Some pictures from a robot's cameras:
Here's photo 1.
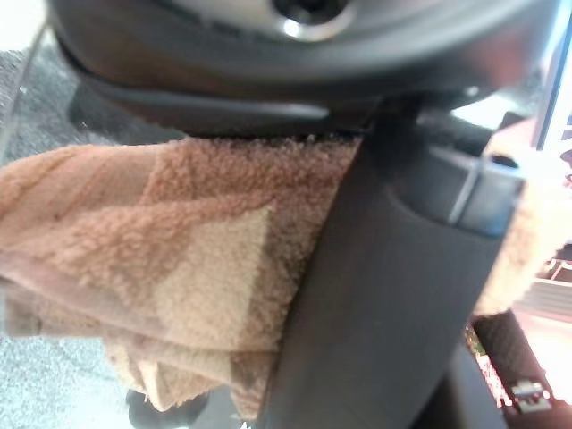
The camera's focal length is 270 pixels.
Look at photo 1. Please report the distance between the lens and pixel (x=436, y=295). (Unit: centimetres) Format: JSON {"value_cm": 5.4}
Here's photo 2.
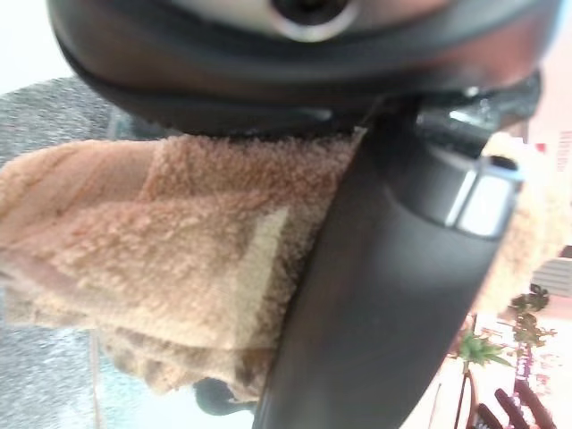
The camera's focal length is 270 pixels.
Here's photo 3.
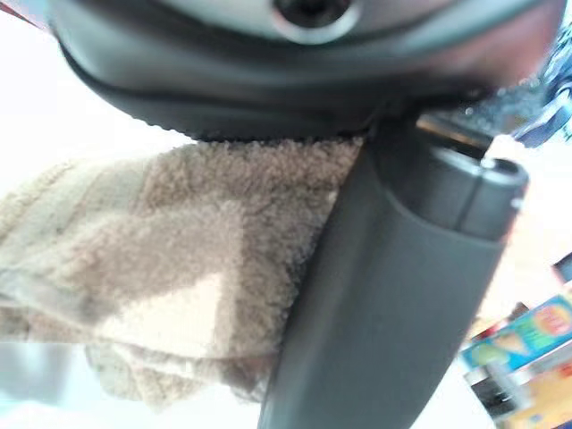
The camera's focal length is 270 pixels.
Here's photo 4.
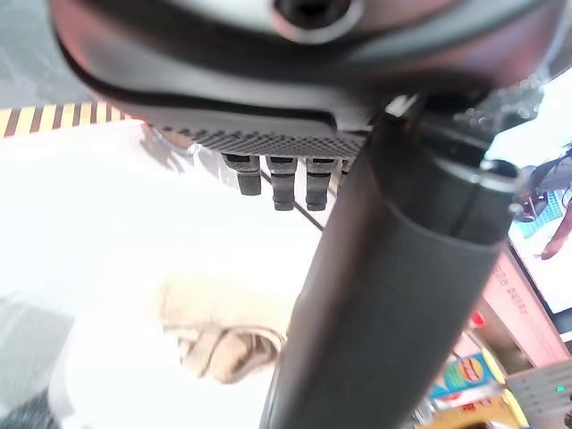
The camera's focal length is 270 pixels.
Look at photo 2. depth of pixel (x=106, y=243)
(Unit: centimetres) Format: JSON {"value_cm": 7.2}
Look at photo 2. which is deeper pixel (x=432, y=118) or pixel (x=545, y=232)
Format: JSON {"value": "pixel (x=545, y=232)"}
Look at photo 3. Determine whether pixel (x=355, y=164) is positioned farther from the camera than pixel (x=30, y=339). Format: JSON {"value": false}
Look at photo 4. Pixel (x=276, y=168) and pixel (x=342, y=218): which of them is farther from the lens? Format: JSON {"value": "pixel (x=276, y=168)"}
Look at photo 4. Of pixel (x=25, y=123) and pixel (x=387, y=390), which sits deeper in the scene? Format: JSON {"value": "pixel (x=25, y=123)"}
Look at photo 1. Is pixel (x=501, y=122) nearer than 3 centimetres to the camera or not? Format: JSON {"value": false}
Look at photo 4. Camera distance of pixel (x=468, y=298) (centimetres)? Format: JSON {"value_cm": 6.4}
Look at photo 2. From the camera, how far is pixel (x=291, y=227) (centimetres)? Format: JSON {"value_cm": 7.5}
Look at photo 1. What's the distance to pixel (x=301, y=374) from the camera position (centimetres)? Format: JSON {"value_cm": 7.0}
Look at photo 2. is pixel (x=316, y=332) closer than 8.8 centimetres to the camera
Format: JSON {"value": true}
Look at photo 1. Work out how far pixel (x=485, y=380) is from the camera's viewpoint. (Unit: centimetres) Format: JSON {"value_cm": 6.5}
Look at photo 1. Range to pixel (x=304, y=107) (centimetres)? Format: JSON {"value_cm": 6.0}
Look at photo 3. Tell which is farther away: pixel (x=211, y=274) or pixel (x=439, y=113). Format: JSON {"value": "pixel (x=211, y=274)"}
